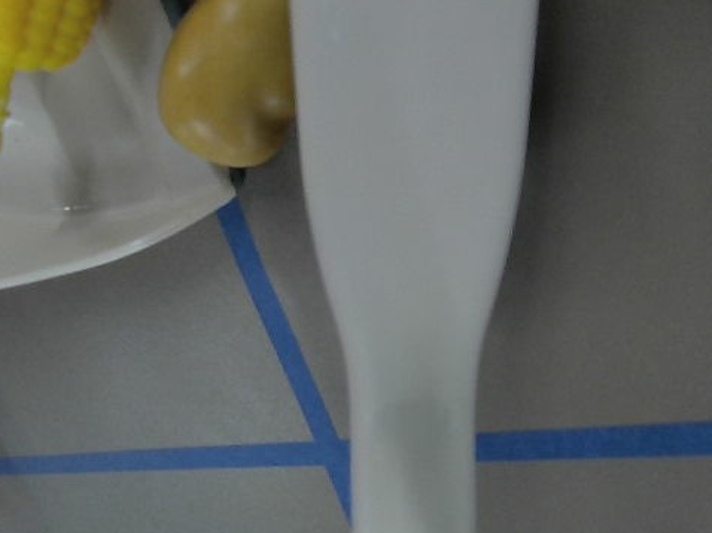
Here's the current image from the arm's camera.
* **farther from camera (the spot at <411, 88> vs the spot at <148, 15>):** spot at <148, 15>
* **Distance (the spot at <148, 15>, the spot at <411, 88>) (cm):** 11
* **farther target (the spot at <197, 18>, the spot at <143, 407>):** spot at <143, 407>
* **the spot at <568, 106> depth (cm):** 16
* **real distance the spot at <638, 404> to the spot at <143, 407> (cm):** 18
* **depth of the spot at <312, 8> (cm):** 11
* **depth reading for the spot at <638, 404> (cm):** 18
